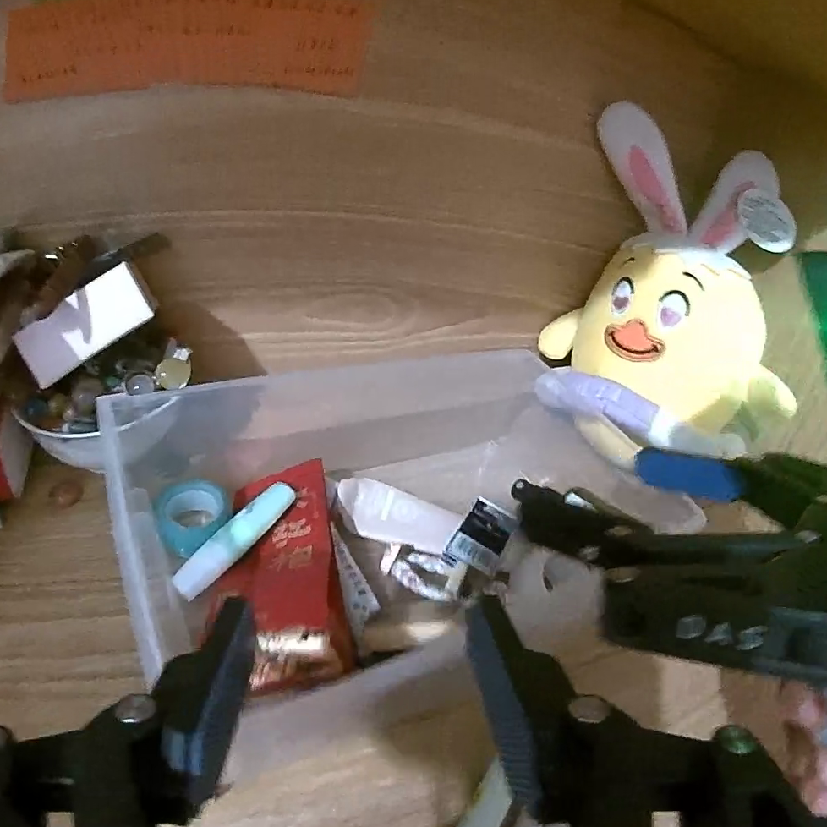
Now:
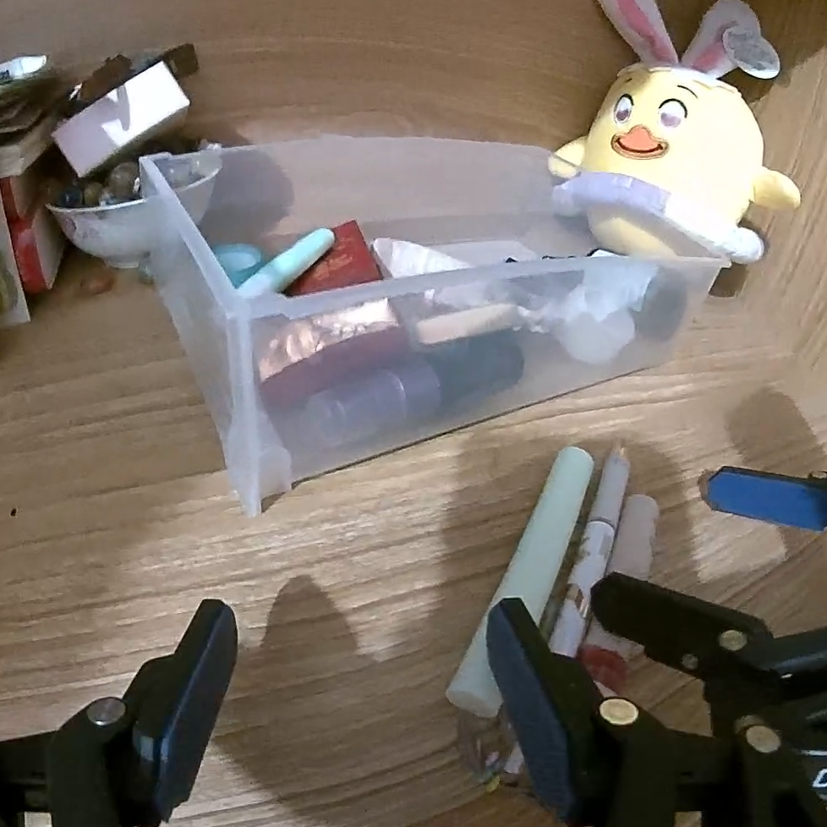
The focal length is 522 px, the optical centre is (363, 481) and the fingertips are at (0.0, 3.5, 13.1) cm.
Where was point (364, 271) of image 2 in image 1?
[322, 538]
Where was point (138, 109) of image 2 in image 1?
[99, 320]
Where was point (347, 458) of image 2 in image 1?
[289, 751]
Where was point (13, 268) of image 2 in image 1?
out of view
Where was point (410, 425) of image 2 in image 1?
[351, 715]
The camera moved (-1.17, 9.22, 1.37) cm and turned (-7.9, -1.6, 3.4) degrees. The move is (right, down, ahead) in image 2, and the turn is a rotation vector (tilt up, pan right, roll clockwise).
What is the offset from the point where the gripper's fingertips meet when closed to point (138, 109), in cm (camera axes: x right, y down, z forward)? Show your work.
Match in image 1: (99, 320)
Lens distortion: too large to triangulate
Depth by eye ≈ 20.4 cm
Right of the camera ≈ -11.9 cm
Down from the camera ≈ -19.6 cm
From the fingertips = (right, down, depth) − fingertips = (-11.9, -19.6, 20.4) − (0.0, 3.5, 13.1) = (-11.9, -23.1, 7.3) cm
Between the fingers? no
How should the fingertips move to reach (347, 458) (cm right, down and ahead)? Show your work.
Match in image 1: (289, 751)
Lens distortion: too large to triangulate
Depth by eye ≈ 18.2 cm
Right of the camera = (x − centre x) × depth / focal length = (347 − 363) × 18.2 / 522 = -0.6 cm
Down from the camera = (y − centre y) × depth / focal length = (458 − 481) × 18.2 / 522 = -0.8 cm
From the fingertips = (right, down, depth) − fingertips = (-0.6, -0.8, 18.2) − (0.0, 3.5, 13.1) = (-0.6, -4.3, 5.1) cm
Between the fingers? no
